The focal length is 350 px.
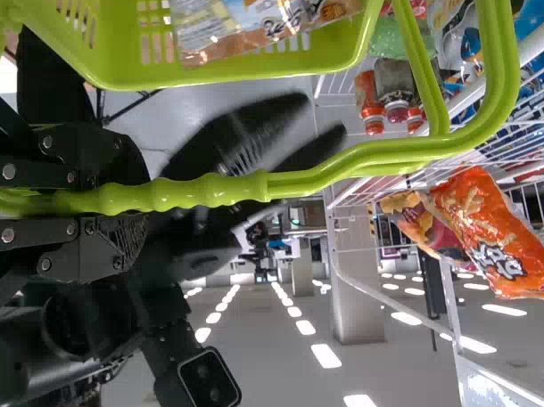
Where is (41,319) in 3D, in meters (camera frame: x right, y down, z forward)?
(-0.197, 0.099, 0.295)

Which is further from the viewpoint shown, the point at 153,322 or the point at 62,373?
the point at 62,373

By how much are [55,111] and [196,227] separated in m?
1.234

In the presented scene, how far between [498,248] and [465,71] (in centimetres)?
26.3

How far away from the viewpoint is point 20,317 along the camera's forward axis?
30.1 cm

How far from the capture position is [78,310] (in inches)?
11.33

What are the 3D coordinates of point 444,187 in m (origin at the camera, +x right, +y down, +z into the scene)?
(0.284, -0.027, 0.576)

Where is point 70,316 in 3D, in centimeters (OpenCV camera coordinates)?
(-17.0, 9.6, 29.2)

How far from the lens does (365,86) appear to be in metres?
0.720

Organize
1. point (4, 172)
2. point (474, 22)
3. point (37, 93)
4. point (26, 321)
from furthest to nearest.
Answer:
point (37, 93) > point (474, 22) > point (26, 321) > point (4, 172)

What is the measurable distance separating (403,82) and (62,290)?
63.9 cm

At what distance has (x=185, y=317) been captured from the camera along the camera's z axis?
276 millimetres

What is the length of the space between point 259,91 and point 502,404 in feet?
6.007

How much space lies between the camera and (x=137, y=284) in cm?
25.4

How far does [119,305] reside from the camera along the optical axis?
0.950 ft

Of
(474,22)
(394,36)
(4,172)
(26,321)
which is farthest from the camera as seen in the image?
(394,36)

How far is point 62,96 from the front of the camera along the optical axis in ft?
4.043

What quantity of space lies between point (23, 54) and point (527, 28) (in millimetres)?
1445

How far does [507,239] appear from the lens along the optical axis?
498 millimetres

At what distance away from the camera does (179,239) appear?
24.1 cm

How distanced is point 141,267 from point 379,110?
59.9 centimetres

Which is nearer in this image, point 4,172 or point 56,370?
point 4,172
